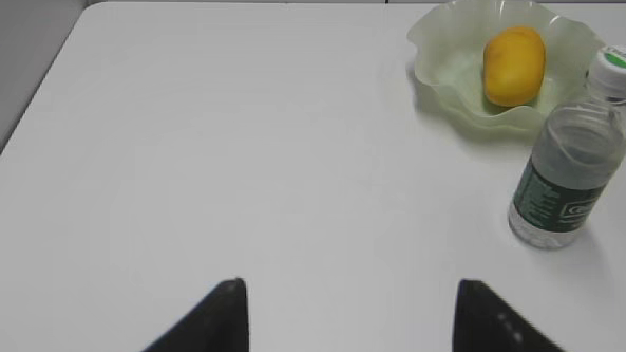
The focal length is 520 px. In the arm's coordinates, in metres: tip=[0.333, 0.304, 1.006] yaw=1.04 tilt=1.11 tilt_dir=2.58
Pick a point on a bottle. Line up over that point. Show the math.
Bottle: at (583, 143)
Going straight down, the gripper lands: below the image
Gap right in the image ≈ 0.171 m
Gap up in the image ≈ 0.199 m
Image right, in the arm's axes = (cos(yaw), sin(yaw)) = (cos(1.04), sin(1.04)) = (0.506, 0.862)
Image up, in the arm's axes = (-sin(yaw), cos(yaw)) = (-0.862, 0.506)
Move = gap right * image right + gap up * image up = 0.171 * (0.506, 0.862) + 0.199 * (-0.862, 0.506) = (-0.085, 0.248) m
Goal = tip + move = (0.333, 0.304) + (-0.085, 0.248) = (0.248, 0.552) m
Length of the move = sqrt((-0.085)^2 + 0.248^2) = 0.262 m
Lined up already (within 0.02 m)? 0.262 >= 0.02, so no
